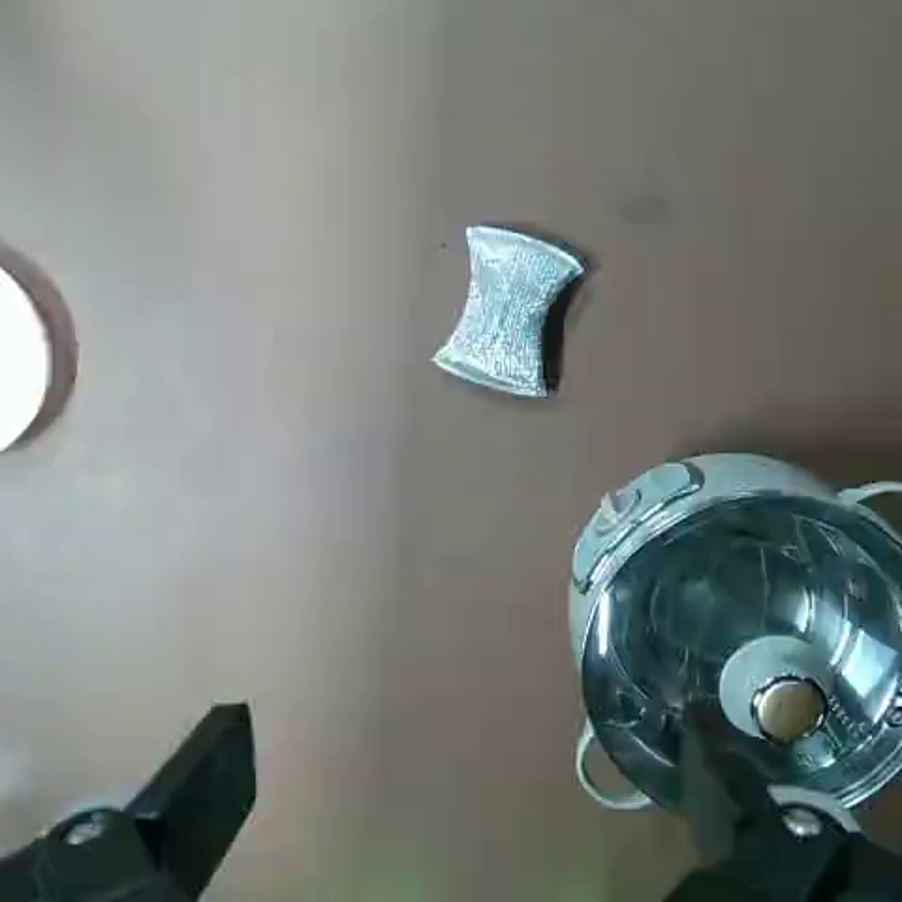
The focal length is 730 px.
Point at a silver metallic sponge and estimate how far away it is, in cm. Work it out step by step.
Location: (521, 273)
Endpoints: (485, 387), (529, 237)
Span in pixels = sqrt((529 - 485)**2 + (387 - 237)**2) = 156 px
True span ~ 12.0 cm
Distance = focal length * true span / span in pixels = 730 * 12.0 / 156 = 56.2 cm
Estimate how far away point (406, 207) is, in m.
0.569
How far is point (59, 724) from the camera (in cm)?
66.3
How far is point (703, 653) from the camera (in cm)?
59.3
